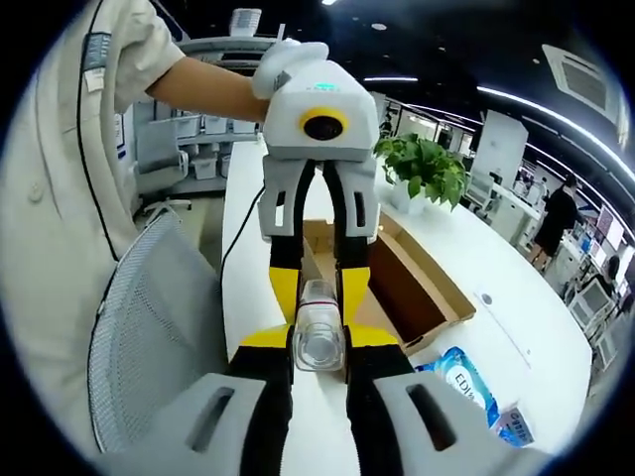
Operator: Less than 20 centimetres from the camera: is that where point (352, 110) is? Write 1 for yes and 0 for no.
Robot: 1
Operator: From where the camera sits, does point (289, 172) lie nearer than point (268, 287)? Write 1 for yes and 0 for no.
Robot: 1
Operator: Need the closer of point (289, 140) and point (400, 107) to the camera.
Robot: point (289, 140)
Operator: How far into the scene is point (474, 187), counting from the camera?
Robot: 250.7 centimetres
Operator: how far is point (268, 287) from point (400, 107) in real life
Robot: 682.0 centimetres
